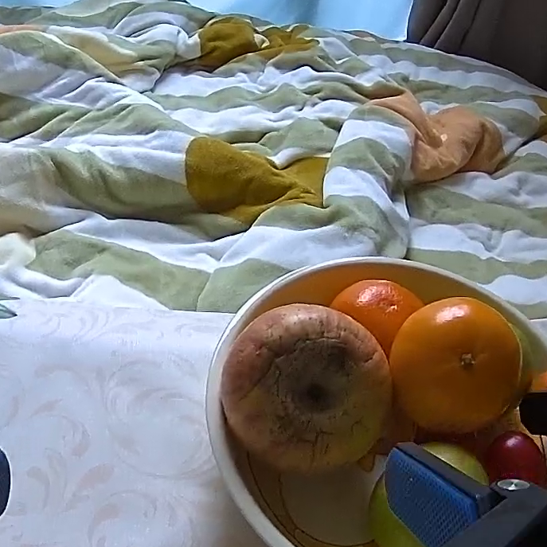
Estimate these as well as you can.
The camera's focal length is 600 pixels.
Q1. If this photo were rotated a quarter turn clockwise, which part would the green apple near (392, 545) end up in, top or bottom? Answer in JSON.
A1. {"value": "bottom"}

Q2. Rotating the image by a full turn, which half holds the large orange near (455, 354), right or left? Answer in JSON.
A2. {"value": "right"}

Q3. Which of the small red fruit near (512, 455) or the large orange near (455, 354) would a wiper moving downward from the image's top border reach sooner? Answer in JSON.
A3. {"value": "the large orange"}

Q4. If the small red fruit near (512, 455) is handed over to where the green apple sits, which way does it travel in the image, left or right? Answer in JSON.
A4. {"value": "left"}

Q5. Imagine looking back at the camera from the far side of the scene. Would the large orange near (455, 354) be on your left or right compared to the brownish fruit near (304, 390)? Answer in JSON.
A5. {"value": "left"}

